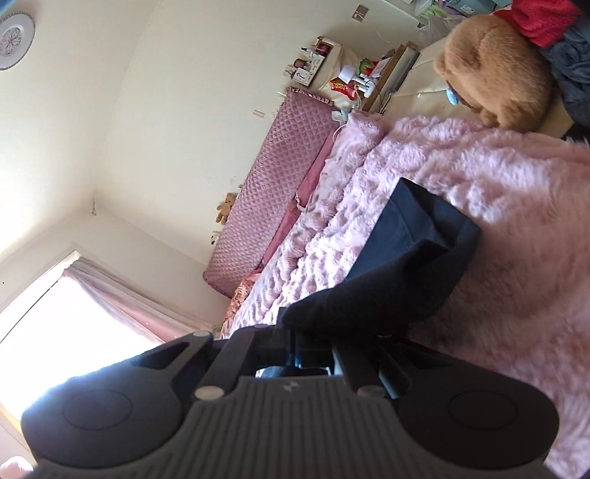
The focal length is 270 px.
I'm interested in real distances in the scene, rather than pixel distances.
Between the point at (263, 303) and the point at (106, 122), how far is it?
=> Taking depth into account, the point at (106, 122) and the point at (263, 303) are 8.2 feet apart.
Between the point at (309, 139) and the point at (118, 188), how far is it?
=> Taking depth into account, the point at (118, 188) and the point at (309, 139) are 7.1 feet apart.
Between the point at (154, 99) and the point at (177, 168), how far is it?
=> Taking depth into account, the point at (177, 168) and the point at (154, 99) are 2.5 feet apart.
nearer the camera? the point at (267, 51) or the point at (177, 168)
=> When the point at (267, 51) and the point at (177, 168) are compared by distance to the camera, the closer is the point at (267, 51).
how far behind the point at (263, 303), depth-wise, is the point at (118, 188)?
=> The range offset of the point at (118, 188) beyond the point at (263, 303) is 4.7 feet.
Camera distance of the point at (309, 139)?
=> Relative to the camera, the point at (309, 139) sits at a depth of 6.6 feet.
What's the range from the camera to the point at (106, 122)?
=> Relative to the camera, the point at (106, 122) sits at a depth of 7.0 feet.
